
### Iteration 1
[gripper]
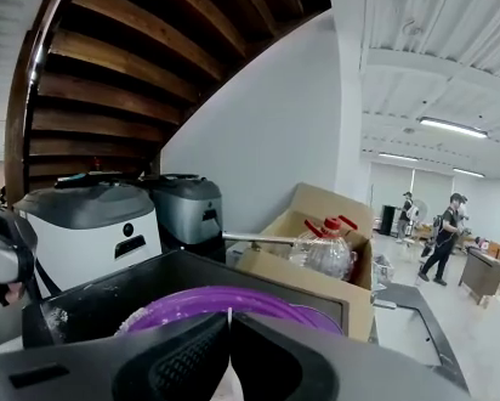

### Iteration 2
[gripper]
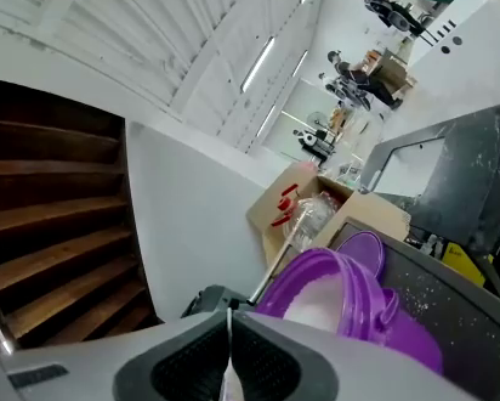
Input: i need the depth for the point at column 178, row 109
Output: It's about 206.8 cm away.
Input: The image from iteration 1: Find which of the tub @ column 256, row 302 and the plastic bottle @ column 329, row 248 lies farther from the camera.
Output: That's the plastic bottle.
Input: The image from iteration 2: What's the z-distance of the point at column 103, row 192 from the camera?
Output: I'd estimate 129.0 cm.
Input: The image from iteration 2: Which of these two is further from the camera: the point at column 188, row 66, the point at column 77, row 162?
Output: The point at column 188, row 66 is farther.
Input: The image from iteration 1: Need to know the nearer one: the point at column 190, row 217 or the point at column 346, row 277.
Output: The point at column 346, row 277 is closest.
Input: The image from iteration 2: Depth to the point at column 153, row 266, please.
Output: Its depth is about 155.2 cm.
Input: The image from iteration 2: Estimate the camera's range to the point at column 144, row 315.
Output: 142.4 cm.
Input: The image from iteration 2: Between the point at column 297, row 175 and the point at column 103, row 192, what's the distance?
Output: Somewhere around 157.6 cm.
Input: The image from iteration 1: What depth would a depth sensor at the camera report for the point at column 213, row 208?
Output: It's about 131.2 cm away.
